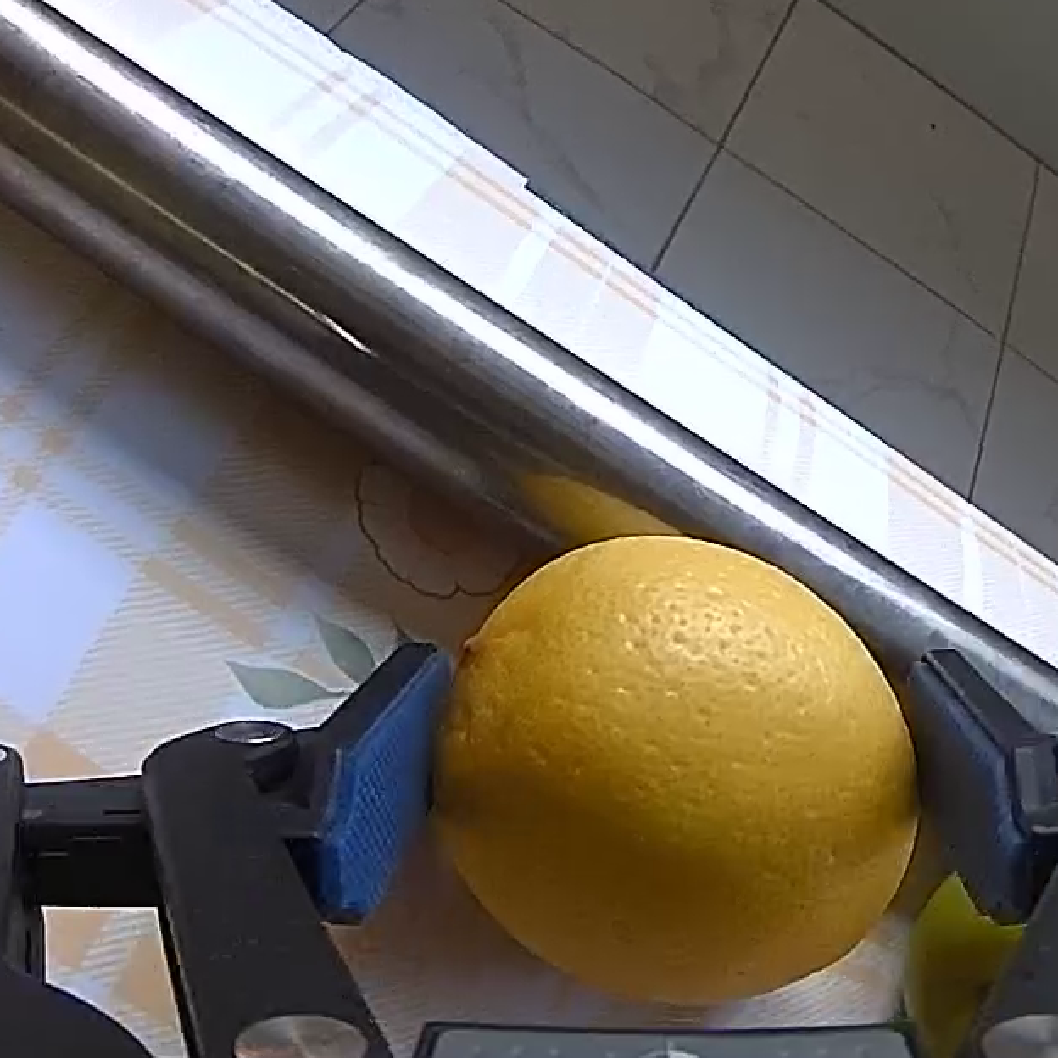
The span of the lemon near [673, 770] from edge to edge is 5.2 cm.
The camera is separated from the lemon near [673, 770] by 12.2 cm.
